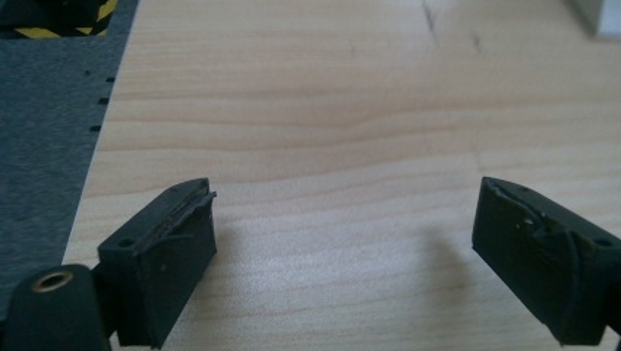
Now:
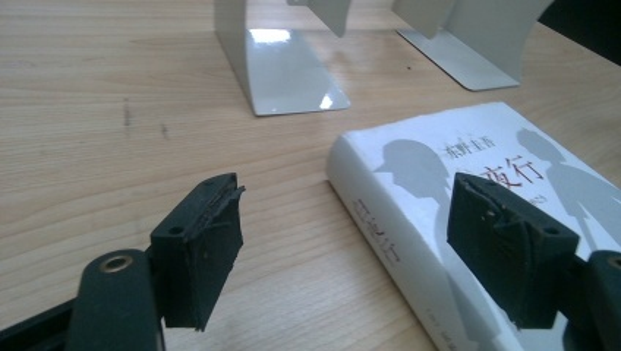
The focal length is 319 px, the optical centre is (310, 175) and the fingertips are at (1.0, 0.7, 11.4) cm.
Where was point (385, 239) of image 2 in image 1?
out of view
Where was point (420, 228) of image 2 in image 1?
out of view
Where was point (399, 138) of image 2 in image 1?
out of view
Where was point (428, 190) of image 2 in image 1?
out of view
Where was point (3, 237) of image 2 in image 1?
[344, 142]
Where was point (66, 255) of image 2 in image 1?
[409, 178]
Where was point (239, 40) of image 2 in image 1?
out of view
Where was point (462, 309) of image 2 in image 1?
out of view
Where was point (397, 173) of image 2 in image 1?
out of view
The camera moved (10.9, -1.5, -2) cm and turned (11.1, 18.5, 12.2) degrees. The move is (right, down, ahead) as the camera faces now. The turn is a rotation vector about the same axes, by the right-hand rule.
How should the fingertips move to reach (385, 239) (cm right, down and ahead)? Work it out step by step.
Same point in image 1: out of view, so can't triangulate
Depth by eye ≈ 15.3 cm
Right of the camera = (x - centre x) × depth / focal length = (385 - 310) × 15.3 / 319 = 3.6 cm
Down from the camera = (y - centre y) × depth / focal length = (239 - 175) × 15.3 / 319 = 3.1 cm
From the fingertips = (right, down, depth) - fingertips = (3.6, 3.1, 15.3) - (1.0, 0.7, 11.4) = (2.6, 2.4, 3.9) cm
Between the fingers? no
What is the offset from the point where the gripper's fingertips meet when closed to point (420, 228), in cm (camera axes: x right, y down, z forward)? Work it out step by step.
Same point in image 1: out of view, so can't triangulate
Depth by eye ≈ 14.1 cm
Right of the camera = (x - centre x) × depth / focal length = (420 - 310) × 14.1 / 319 = 4.9 cm
Down from the camera = (y - centre y) × depth / focal length = (228 - 175) × 14.1 / 319 = 2.3 cm
From the fingertips = (right, down, depth) - fingertips = (4.9, 2.3, 14.1) - (1.0, 0.7, 11.4) = (3.9, 1.6, 2.7) cm
Between the fingers? no
